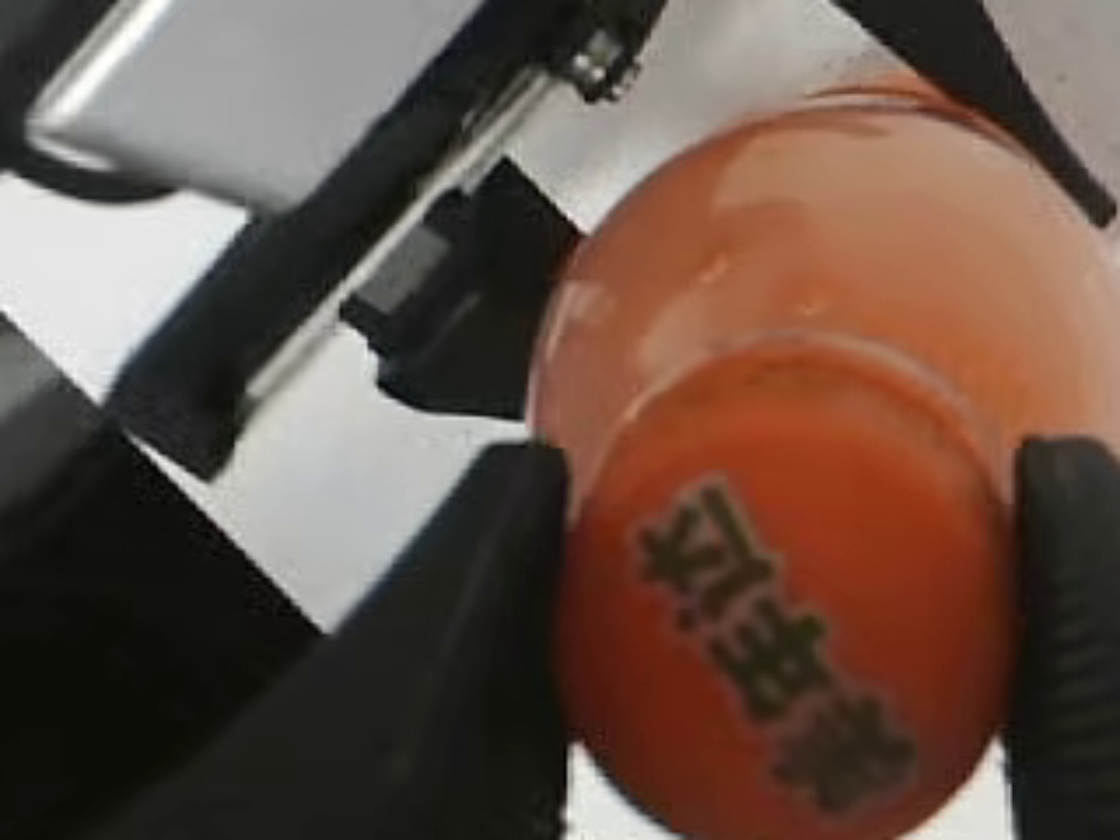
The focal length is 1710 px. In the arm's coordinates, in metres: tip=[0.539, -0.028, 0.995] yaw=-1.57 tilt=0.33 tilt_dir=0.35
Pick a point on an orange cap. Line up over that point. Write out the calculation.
Orange cap: at (796, 642)
Going straight down, the gripper lands at: (796, 575)
Gap right in the picture ≈ 0.002 m
Gap up in the picture ≈ 0.001 m
Picture right, in the arm's axes = (cos(yaw), sin(yaw)) = (cos(-1.57), sin(-1.57)) = (0.001, -1.000)
Picture up, in the arm's axes = (-sin(yaw), cos(yaw)) = (1.000, 0.001)
Move = gap right × picture right + gap up × picture up = 0.002 × (0.001, -1.000) + 0.001 × (1.000, 0.001) = (0.001, -0.002) m
Target = tip + move = (0.539, -0.028) + (0.001, -0.002) = (0.540, -0.030) m
Length of the move = √(0.001² + (-0.002)²) = 0.002 m
Lined up before moving (within 0.02 m)? 0.002 < 0.02, so yes
